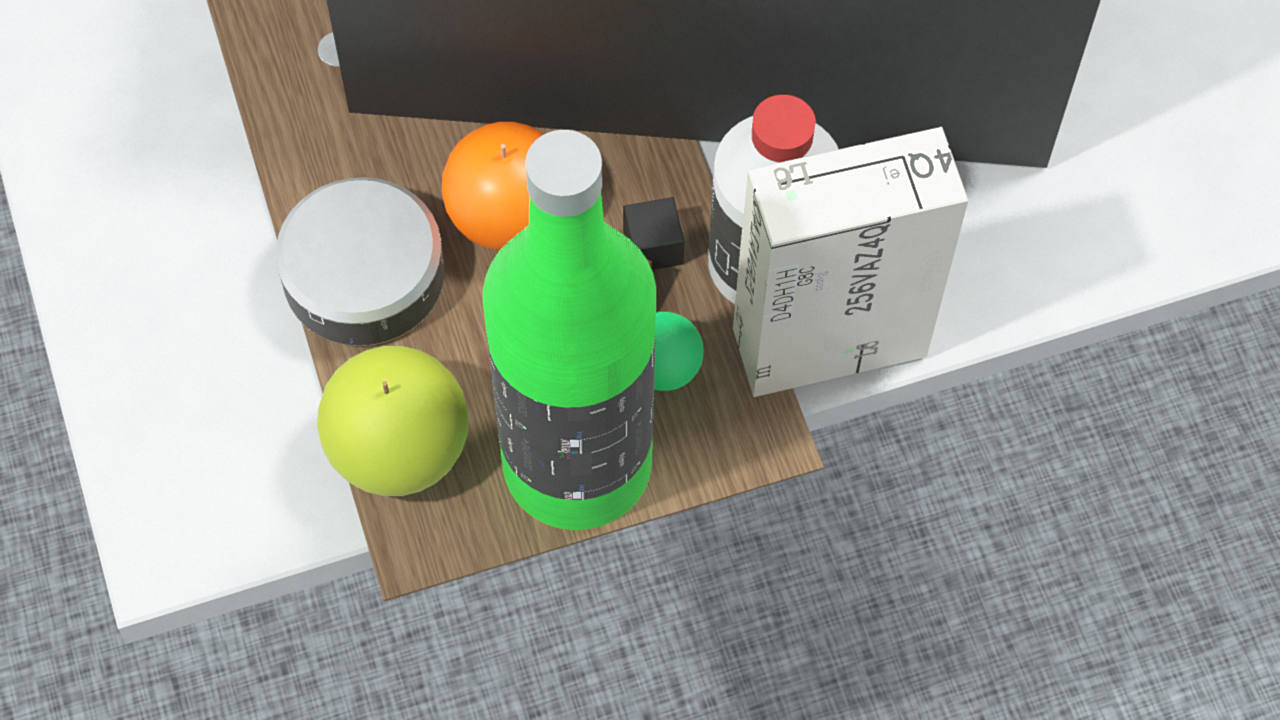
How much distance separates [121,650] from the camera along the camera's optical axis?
2.100m

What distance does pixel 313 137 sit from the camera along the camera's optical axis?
4.238 ft

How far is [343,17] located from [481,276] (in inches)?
6.02

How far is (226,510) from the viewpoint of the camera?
1.201m

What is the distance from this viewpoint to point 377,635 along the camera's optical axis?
2107 mm

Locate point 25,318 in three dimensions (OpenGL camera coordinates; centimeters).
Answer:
(-57.8, 3.9, -223.9)

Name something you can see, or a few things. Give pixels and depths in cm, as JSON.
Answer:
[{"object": "bottle", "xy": [571, 346], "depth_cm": 101.7}, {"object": "can", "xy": [360, 261], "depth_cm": 122.0}]

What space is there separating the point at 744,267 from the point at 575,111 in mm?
167

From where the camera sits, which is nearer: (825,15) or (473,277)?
(825,15)

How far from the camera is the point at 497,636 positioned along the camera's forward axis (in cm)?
210.8

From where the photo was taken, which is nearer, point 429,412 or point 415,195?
point 429,412

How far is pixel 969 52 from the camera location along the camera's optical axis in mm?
1192

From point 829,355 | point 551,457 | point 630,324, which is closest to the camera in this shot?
point 630,324

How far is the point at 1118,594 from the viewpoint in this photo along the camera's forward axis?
212.8 cm

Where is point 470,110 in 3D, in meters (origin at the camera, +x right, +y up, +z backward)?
(-0.091, 0.135, -1.285)

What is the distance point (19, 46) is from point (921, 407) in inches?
43.09

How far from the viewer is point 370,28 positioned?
122.0 cm

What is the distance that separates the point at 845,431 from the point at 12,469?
763mm
